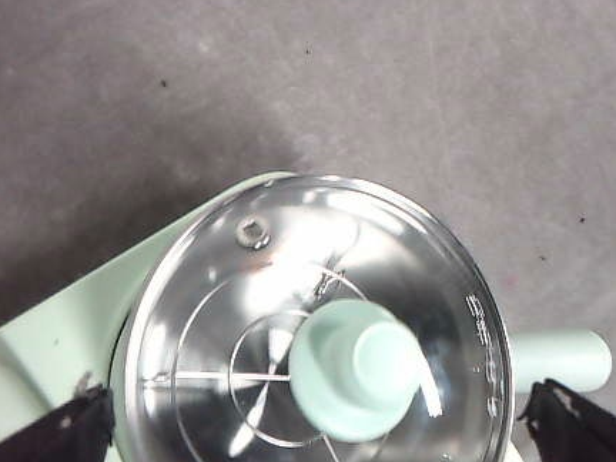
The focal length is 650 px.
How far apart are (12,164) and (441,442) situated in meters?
0.27

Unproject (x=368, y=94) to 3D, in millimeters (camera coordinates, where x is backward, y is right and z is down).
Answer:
(-460, 43, -96)

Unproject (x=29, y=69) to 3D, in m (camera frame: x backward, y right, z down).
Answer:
(-0.383, -0.161, -0.094)

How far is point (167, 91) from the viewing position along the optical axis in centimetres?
40.8

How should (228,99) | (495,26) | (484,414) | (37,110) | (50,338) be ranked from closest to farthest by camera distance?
(484,414)
(50,338)
(37,110)
(228,99)
(495,26)

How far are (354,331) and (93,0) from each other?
0.985 ft

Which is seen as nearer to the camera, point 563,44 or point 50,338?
point 50,338

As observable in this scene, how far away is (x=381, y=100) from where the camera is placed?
0.46m

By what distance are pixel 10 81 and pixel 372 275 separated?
0.24m

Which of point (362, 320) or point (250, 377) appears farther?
point (250, 377)

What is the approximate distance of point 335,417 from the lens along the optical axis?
218 millimetres

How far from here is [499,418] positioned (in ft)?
0.85

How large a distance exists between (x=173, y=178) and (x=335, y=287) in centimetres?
15.2

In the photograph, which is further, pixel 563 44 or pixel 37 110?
pixel 563 44

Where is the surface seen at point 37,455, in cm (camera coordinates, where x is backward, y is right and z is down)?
(-9.5, -3.9, 3.3)

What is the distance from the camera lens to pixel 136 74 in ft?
1.32

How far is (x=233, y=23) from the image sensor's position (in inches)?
17.18

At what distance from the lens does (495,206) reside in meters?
0.47

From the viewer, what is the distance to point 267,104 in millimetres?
430

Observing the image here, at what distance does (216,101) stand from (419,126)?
0.487 feet

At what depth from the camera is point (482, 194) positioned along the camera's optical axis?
47.1 cm

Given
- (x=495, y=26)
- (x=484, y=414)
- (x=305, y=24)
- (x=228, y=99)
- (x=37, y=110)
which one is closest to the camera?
(x=484, y=414)

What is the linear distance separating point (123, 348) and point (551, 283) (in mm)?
344
